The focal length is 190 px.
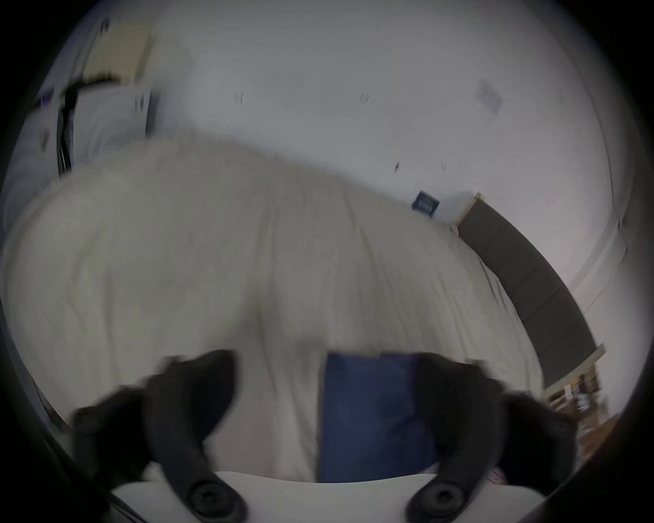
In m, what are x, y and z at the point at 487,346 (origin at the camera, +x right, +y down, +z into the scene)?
(0.457, 0.240, 0.397)

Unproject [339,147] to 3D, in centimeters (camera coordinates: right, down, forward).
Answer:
(6.8, -62.9, 94.2)

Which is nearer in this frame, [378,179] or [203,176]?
[203,176]

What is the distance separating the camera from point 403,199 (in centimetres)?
113.3

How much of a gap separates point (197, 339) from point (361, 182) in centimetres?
110.9

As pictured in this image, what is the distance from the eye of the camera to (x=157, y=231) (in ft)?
0.84

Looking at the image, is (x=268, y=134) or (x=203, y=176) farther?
(x=268, y=134)

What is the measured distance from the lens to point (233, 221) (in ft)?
1.16

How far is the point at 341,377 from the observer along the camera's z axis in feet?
0.72

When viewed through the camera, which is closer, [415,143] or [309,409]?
[309,409]

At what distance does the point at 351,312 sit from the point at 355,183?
2.617 feet

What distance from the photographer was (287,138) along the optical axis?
35.51 inches

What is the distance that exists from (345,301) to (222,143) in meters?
0.93

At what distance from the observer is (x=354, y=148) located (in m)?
0.94

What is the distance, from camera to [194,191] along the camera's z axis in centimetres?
37.6

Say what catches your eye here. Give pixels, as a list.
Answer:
- shirt (371, 417)

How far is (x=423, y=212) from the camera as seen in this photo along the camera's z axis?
1.18 m

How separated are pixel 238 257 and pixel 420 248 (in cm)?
57.6
